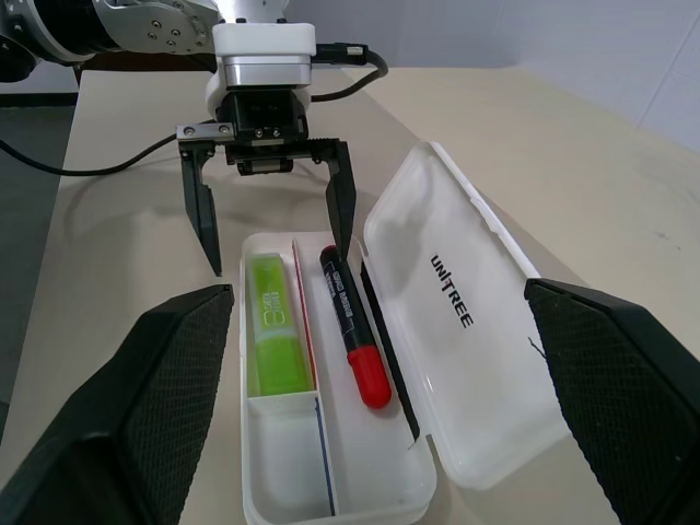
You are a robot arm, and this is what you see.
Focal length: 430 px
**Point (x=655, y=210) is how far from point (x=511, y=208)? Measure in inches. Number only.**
6.3

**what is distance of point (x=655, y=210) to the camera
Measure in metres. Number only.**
0.428

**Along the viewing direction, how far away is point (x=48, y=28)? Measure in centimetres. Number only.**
27.8

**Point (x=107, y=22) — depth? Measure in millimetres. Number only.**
271

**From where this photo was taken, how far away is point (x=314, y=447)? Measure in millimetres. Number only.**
201

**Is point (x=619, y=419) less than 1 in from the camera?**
no

